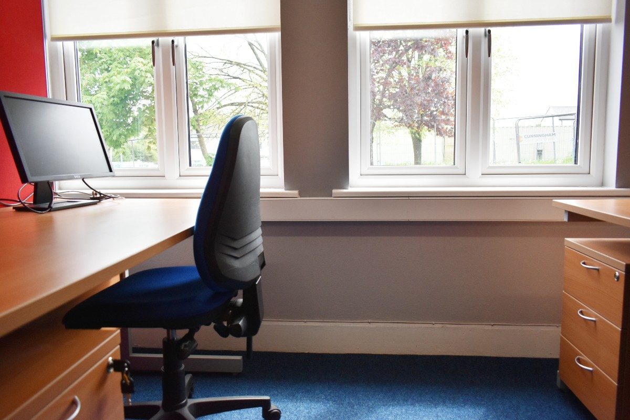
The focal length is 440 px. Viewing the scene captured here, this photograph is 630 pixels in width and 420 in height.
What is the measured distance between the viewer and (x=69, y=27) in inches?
87.9

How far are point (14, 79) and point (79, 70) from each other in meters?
0.40

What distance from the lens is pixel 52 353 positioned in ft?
3.22

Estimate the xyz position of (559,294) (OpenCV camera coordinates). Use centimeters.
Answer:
(118, 41, 210)

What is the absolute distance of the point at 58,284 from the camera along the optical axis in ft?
2.30

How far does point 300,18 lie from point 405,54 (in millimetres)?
554

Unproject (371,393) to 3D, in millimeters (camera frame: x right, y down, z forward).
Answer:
(238, 768, 1826)

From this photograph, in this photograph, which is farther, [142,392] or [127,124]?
[127,124]

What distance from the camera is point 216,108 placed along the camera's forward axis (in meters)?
2.31

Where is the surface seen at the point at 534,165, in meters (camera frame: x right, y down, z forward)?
(1.11, -0.23, 2.21)

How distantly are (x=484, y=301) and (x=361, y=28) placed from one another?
4.73 feet

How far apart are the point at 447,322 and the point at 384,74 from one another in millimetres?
1275

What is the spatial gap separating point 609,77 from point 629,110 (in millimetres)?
203

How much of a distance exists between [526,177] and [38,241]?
2.09m

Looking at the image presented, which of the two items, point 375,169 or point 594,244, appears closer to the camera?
point 594,244

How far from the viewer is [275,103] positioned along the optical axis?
2.24 meters

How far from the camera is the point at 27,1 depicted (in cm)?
212

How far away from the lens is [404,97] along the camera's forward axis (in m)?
2.21

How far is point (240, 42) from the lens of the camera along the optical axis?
2252 millimetres

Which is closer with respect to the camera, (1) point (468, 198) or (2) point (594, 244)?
(2) point (594, 244)

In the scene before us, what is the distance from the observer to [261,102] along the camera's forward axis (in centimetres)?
228
